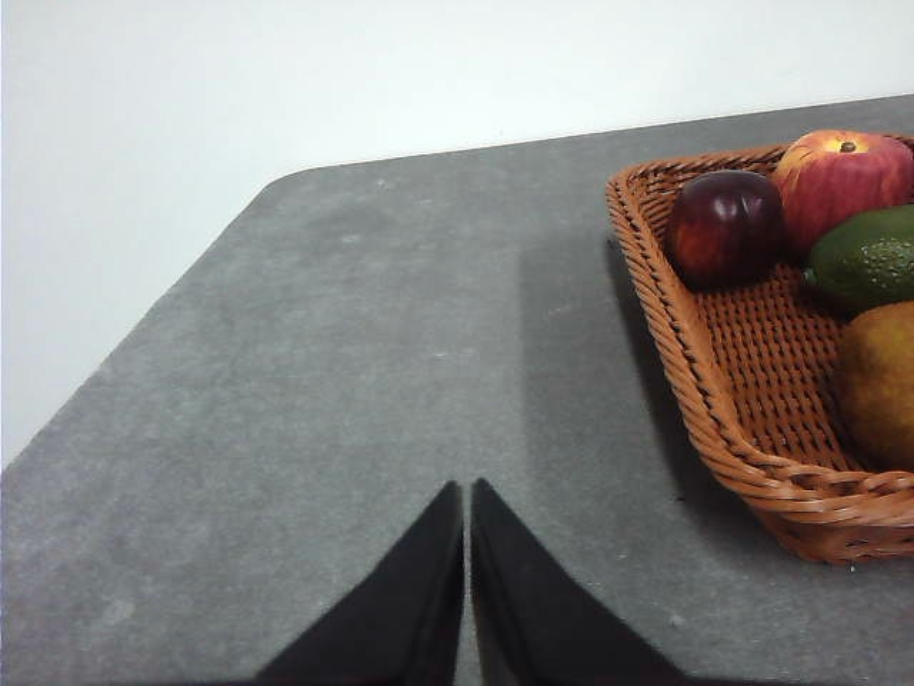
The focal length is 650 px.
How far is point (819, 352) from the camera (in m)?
0.314
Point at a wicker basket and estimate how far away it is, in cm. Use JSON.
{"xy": [714, 429], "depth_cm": 21.4}
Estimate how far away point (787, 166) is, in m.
0.359
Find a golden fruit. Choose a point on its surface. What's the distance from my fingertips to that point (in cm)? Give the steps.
Where the fingertips would meet: at (473, 499), depth: about 12.3 cm
Golden fruit: at (874, 385), depth: about 24.2 cm
Forward = object depth - fingertip depth = 24.2 - 12.3 = 11.9 cm
Right of the fingertips: about 15.0 cm
Down from the fingertips: about -1.4 cm
Distance = sqrt(forward^2 + right^2 + down^2) = sqrt(11.9^2 + 15.0^2 + (-1.4)^2) = 19.2 cm
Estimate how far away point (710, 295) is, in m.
0.369
